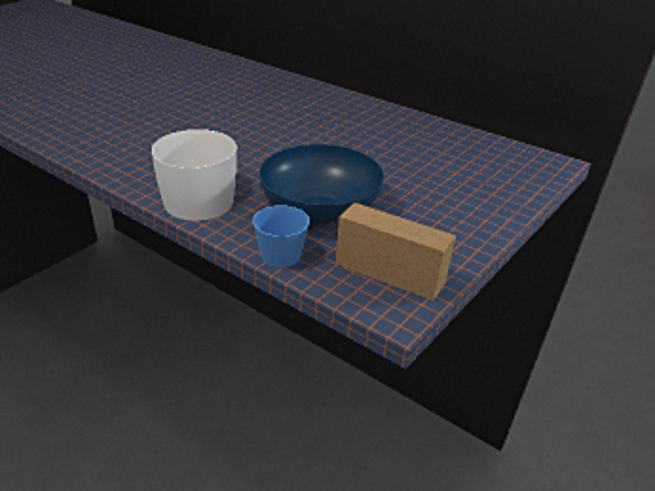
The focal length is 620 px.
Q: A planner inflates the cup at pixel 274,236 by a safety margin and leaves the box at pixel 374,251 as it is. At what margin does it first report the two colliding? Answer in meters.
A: 0.038 m
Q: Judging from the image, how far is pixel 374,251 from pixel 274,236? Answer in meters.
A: 0.123 m
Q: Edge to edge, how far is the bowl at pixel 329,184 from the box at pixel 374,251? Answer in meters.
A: 0.020 m
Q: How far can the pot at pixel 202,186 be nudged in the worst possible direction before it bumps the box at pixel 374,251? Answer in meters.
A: 0.186 m
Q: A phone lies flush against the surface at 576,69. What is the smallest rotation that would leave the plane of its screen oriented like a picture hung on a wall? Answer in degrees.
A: 0 deg
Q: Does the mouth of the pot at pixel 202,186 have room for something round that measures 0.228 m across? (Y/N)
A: N
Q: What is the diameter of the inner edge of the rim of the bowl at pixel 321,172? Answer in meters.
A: 0.171 m
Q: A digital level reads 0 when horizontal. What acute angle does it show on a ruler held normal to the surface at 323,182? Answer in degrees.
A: 59 deg
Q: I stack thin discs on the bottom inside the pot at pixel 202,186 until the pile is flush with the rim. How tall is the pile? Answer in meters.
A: 0.083 m
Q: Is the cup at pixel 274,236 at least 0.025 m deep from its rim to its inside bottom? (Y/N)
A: Y
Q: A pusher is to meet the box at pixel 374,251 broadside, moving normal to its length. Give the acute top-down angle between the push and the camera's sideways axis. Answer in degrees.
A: 63 deg
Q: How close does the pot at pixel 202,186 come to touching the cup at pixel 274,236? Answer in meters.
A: 0.088 m
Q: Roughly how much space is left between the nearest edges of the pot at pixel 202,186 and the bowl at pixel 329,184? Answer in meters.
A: 0.034 m
